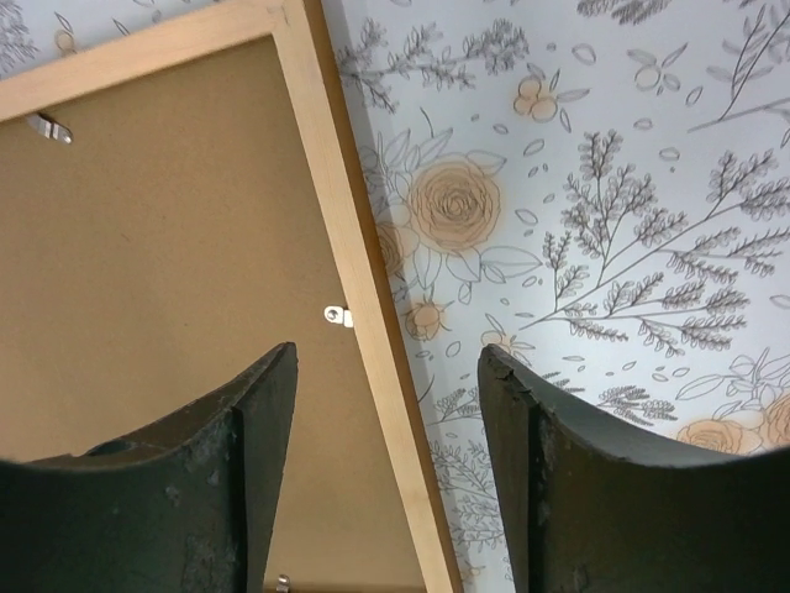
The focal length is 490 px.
The along-axis distance from the fingertips to the brown backing board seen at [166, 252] works out to 9.5 centimeters.
The gripper's remaining advance to be level with the small metal clip seen at [40, 122] is 13.3 centimeters.
Compared with the jaws, the brown backing board is off to the left.
To be in line with the small metal clip seen at [40, 122], the fingertips should slide 16.7 centimeters left.
